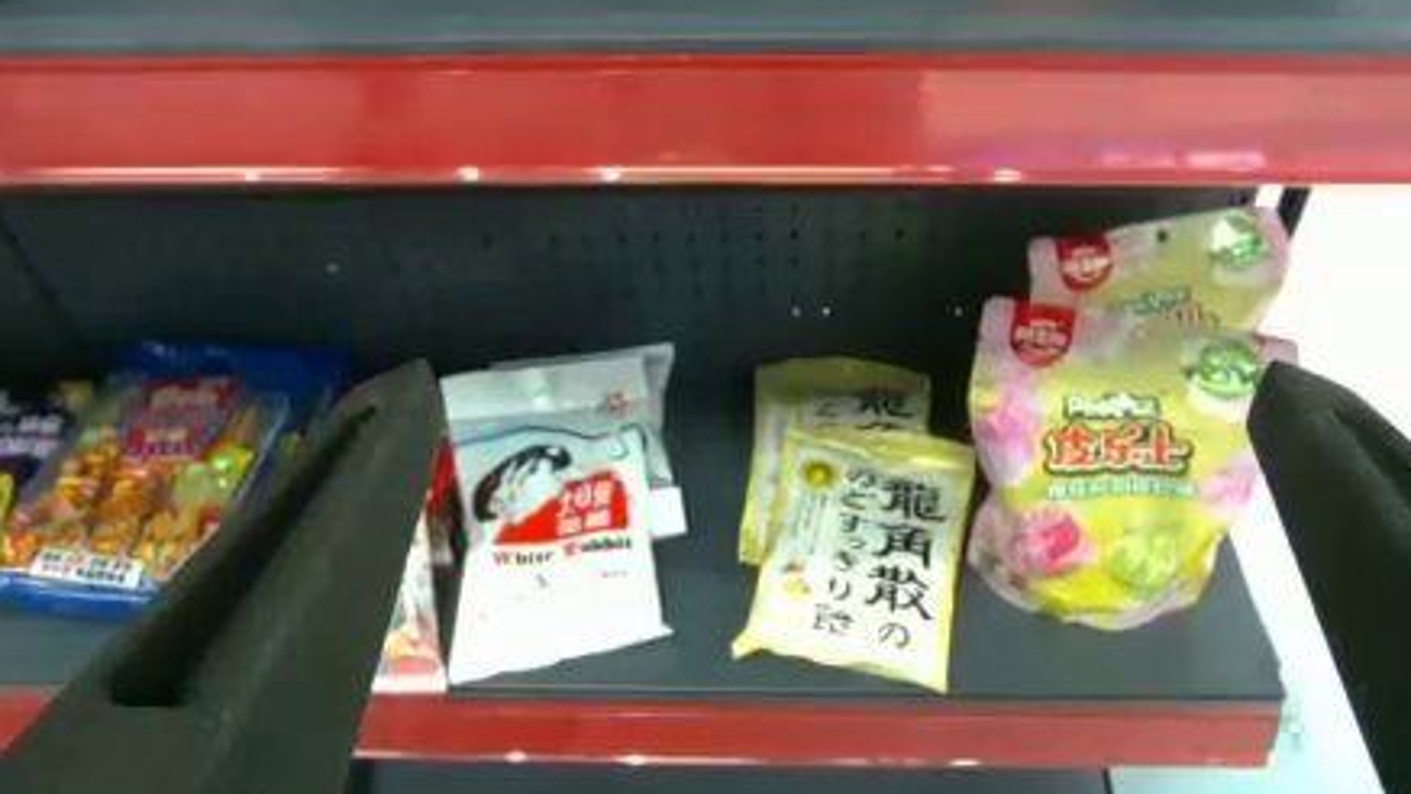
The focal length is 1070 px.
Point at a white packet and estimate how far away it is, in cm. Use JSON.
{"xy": [553, 518], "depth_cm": 69.8}
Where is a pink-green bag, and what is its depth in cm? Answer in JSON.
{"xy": [1125, 437], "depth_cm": 60.6}
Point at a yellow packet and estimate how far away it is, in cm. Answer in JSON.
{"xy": [854, 547], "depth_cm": 69.3}
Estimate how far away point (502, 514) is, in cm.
69.9
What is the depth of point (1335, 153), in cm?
34.4
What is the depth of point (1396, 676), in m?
0.097
